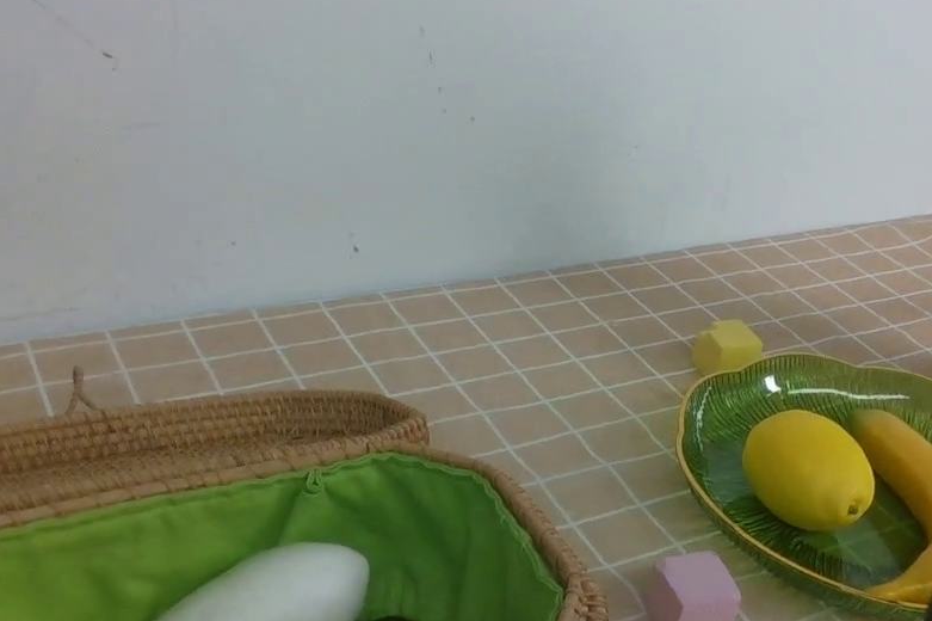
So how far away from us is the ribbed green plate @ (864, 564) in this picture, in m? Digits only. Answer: 0.649
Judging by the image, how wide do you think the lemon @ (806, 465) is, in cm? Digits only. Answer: 7.9
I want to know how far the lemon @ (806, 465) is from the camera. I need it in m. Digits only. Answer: 0.624
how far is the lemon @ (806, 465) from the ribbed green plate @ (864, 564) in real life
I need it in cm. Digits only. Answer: 7.7
